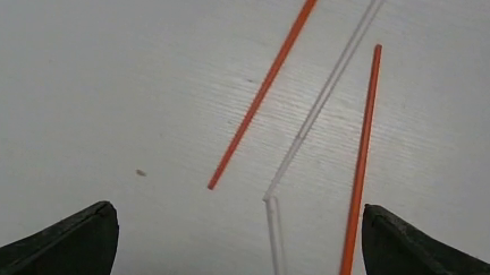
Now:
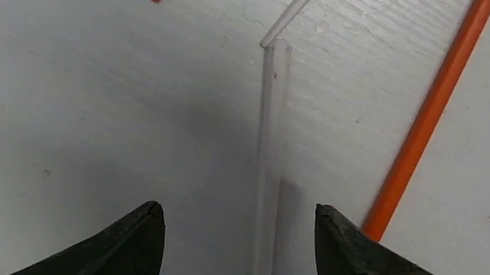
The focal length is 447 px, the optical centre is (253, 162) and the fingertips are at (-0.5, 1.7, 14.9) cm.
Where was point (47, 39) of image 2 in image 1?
[162, 215]
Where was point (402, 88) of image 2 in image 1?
[336, 209]
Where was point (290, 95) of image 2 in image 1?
[282, 224]
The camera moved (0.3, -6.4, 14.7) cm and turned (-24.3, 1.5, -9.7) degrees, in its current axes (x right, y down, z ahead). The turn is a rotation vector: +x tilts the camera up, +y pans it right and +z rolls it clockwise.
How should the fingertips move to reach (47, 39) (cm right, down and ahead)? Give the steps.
In image 1: (162, 215)
Lens distortion: small
Without the rotation = (162, 215) rotated by (24.3, -1.5, 9.7) degrees = (154, 3)
Disparity in x = 154 - 47 = 107 px
Pixels from centre = 154 - 253 = -99 px
Depth = (focal length × move right - pixels from centre × move ahead) / disparity = (447 × 0.3 - (-99) × 14.7) / 107 = (134.1 - (-1455.3)) / 107 = 1589.4 / 107 = 14.9 cm
Right of the camera ≈ -7.0 cm
Down from the camera ≈ -4.2 cm
Offset = (right, down, depth) - fingertips = (-7.0, -4.2, 14.9) - (-0.5, 1.7, 14.9) = (-6.5, -5.9, 0.0) cm
Would the fingertips close on that exact spot? no
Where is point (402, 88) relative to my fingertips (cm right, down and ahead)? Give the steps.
In image 1: (336, 209)
Lens distortion: small
Without the rotation = (336, 209) rotated by (24.3, -1.5, 9.7) degrees = (334, 29)
Disparity in x = 334 - 402 = -68 px
Pixels from centre = 334 - 253 = 81 px
Depth = (focal length × move right - pixels from centre × move ahead) / disparity = (447 × 0.3 - 81 × 14.7) / (-68) = (134.1 - 1190.7) / (-68) = -1056.6 / (-68) = 15.5 cm
Right of the camera = (x - centre x) × depth / focal length = (402 - 253) × 15.5 / 447 = 5.2 cm
Down from the camera = (y - centre y) × depth / focal length = (88 - 162) × 15.5 / 447 = -2.6 cm
Offset = (right, down, depth) - fingertips = (5.2, -2.6, 15.5) - (-0.5, 1.7, 14.9) = (5.7, -4.3, 0.6) cm
Would the fingertips close on that exact spot? no
